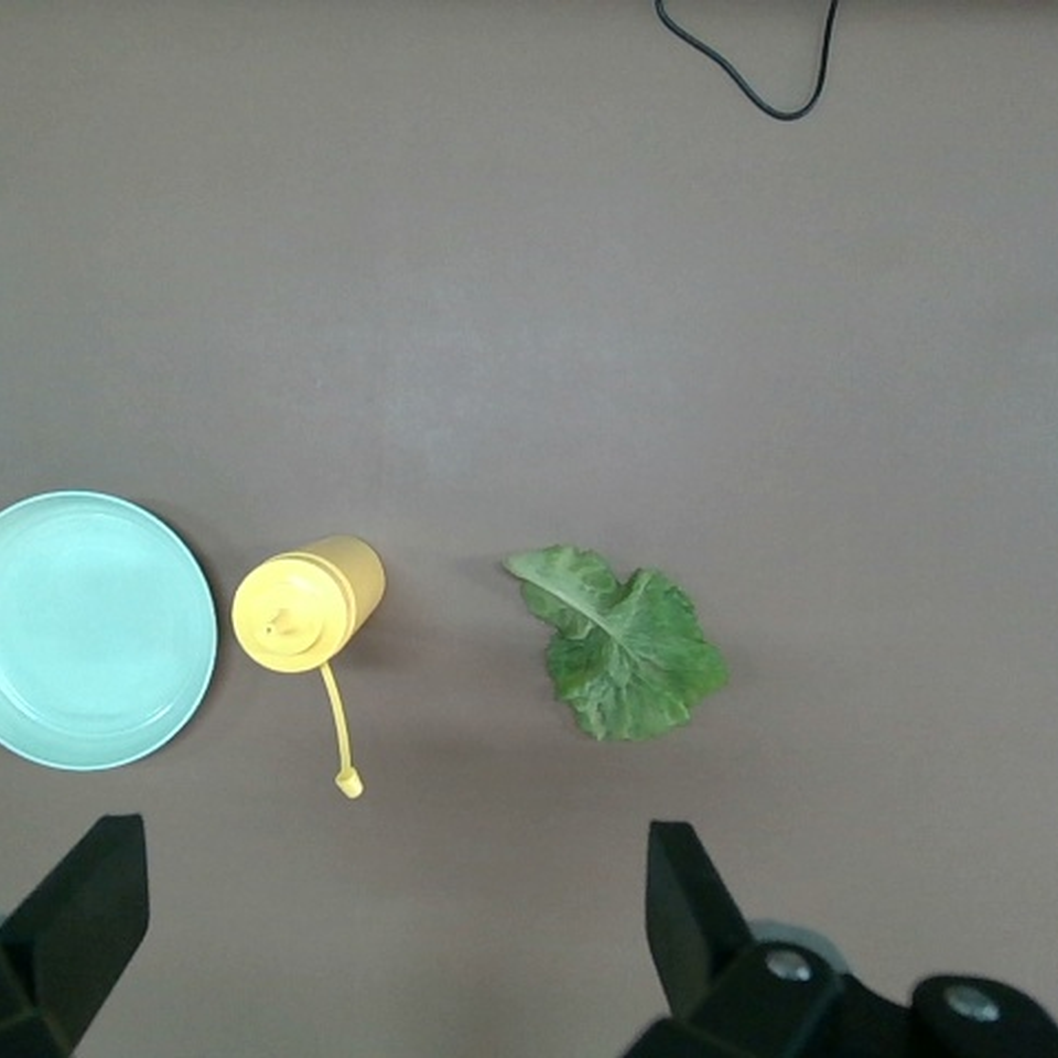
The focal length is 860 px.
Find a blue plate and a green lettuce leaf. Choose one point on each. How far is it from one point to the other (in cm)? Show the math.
Blue plate: pixel (76, 600), depth ≈ 61.3 cm
Green lettuce leaf: pixel (629, 660), depth ≈ 59.5 cm
Difference across the image ≈ 39.7 cm
Depth difference = 61.3 - 59.5 = 1.8 cm
Straight-line distance = √(difference across the image² + depth difference²) = √(39.7² + 1.8²) = 39.7 cm
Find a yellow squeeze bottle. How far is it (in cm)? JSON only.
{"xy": [303, 605], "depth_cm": 44.4}
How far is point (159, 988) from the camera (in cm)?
63.5
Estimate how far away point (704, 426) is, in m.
0.60
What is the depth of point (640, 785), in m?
0.62
